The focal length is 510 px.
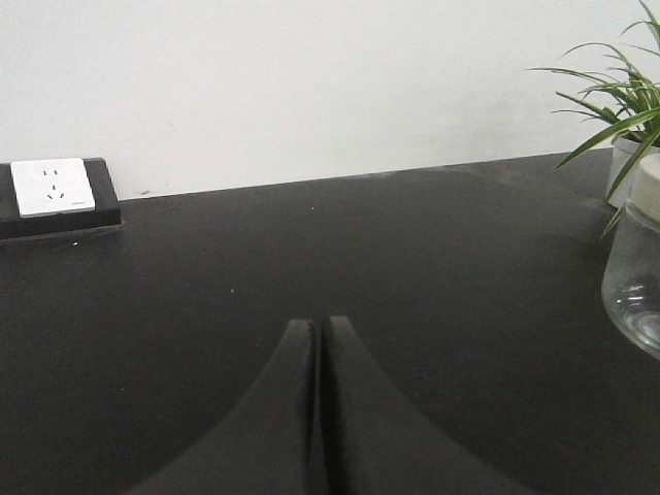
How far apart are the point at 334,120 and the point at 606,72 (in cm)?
86.8

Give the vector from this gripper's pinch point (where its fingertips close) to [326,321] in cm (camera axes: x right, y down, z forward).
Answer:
(0.8, 6.8, 39.8)

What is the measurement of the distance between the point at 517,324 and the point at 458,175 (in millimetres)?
572

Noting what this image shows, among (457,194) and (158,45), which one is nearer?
(158,45)

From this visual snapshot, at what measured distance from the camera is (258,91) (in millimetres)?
820

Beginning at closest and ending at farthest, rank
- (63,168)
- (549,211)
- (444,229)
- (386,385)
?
(386,385) → (63,168) → (444,229) → (549,211)

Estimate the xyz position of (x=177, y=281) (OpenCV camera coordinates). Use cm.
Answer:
(-15.6, 6.2, 56.3)

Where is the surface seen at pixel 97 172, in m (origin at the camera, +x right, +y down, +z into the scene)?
(-0.303, -0.072, 0.699)

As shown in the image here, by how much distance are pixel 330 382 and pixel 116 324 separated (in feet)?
1.43

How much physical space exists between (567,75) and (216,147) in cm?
92.9

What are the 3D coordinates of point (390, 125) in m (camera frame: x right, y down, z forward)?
(0.143, -0.199, 1.008)

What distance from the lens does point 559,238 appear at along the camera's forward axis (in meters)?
0.80

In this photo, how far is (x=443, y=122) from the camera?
109.4 centimetres

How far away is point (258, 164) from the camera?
0.87 m

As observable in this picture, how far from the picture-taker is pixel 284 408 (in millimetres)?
78

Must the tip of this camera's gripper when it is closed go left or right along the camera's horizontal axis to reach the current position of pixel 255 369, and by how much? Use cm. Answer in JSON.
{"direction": "left", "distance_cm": 5.5}

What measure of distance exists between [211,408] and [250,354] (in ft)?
0.24

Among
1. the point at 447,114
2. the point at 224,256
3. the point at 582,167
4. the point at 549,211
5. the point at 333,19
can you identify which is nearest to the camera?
the point at 224,256

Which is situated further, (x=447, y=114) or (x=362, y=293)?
(x=447, y=114)

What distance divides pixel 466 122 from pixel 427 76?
0.18 metres

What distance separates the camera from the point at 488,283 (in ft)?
2.08

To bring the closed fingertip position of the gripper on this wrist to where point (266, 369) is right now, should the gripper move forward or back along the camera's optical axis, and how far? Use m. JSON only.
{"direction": "back", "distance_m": 0.030}

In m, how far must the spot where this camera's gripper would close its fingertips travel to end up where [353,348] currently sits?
0.02

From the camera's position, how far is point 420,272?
2.097 ft

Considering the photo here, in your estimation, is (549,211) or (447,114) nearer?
(549,211)

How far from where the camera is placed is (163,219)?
0.72m

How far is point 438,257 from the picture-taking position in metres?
0.69
